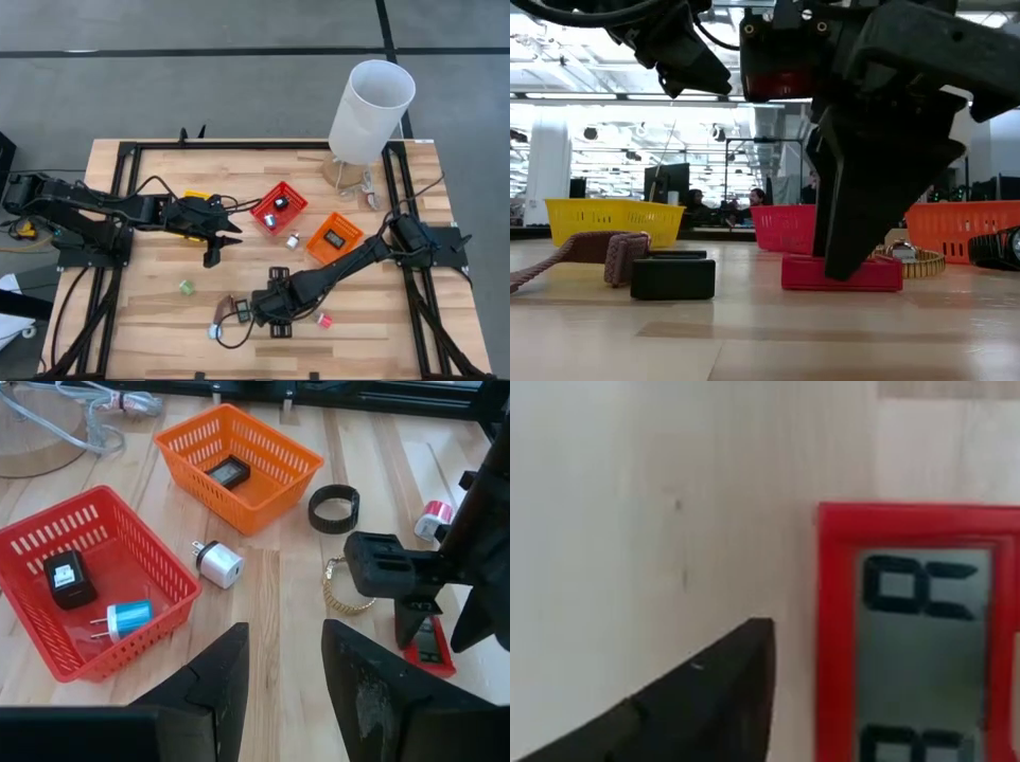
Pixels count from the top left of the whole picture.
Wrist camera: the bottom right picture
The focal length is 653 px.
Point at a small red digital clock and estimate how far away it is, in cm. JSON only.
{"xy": [926, 688], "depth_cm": 10.4}
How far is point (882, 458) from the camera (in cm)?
11.6
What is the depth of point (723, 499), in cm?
11.6
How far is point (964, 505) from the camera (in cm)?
11.0
